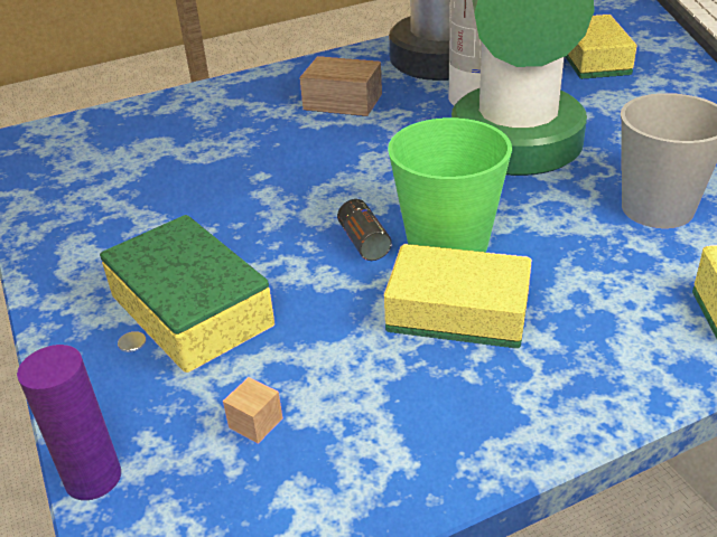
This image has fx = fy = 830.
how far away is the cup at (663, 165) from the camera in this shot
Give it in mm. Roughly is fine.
About 595 millimeters
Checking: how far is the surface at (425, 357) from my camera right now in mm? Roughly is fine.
About 538 millimeters
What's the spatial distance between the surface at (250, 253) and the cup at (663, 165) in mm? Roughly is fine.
About 313 millimeters
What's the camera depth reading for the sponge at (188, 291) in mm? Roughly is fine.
About 541 millimeters
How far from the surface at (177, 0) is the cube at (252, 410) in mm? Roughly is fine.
About 2277 millimeters
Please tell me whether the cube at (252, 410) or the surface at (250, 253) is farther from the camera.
The surface at (250, 253)
